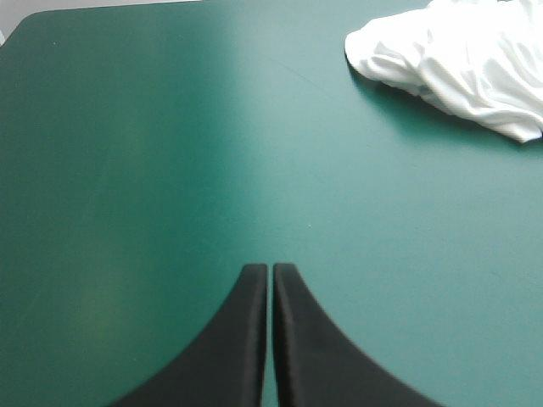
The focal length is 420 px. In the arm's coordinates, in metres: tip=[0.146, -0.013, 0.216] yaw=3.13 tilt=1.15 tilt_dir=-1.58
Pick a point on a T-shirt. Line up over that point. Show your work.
T-shirt: at (462, 64)
Spot straight below the gripper: below the picture
Gap right in the picture ≈ 0.193 m
Gap up in the picture ≈ 0.312 m
Picture right, in the arm's axes = (cos(yaw), sin(yaw)) = (cos(3.13), sin(3.13)) = (-1.000, 0.012)
Picture up, in the arm's axes = (-sin(yaw), cos(yaw)) = (-0.012, -1.000)
Move = gap right × picture right + gap up × picture up = 0.193 × (-1.000, 0.012) + 0.312 × (-0.012, -1.000) = (-0.197, -0.310) m
Target = tip + move = (0.146, -0.013) + (-0.197, -0.310) = (-0.051, -0.323) m
Distance to move = √((-0.197)² + (-0.310)²) = 0.367 m
Lined up before the move (within 0.02 m)? 0.367 ≥ 0.02, so no
